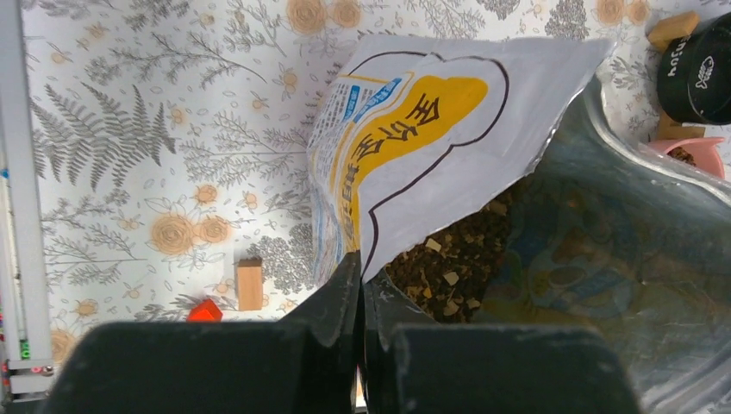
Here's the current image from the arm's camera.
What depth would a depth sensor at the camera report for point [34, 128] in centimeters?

34.2 cm.

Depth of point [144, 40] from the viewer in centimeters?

34.5 cm.

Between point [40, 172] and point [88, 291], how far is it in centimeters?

12.7 cm.

